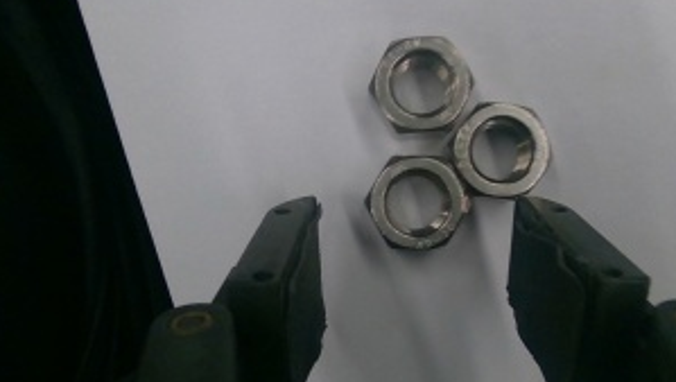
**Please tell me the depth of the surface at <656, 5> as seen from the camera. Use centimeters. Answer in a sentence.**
In this image, the depth of the surface at <656, 5> is roughly 11.3 cm.

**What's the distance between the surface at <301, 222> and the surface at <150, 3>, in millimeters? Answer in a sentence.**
The real-world distance between the surface at <301, 222> and the surface at <150, 3> is approximately 74 mm.

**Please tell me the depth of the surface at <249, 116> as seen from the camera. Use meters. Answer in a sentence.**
In camera coordinates, the surface at <249, 116> has a depth of 0.121 m.

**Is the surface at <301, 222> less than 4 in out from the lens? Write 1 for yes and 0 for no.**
1

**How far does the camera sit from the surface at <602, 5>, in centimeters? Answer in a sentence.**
Along the camera's viewing axis, the surface at <602, 5> is 11.4 cm out.

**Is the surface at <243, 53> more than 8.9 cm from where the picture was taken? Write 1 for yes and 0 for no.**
1

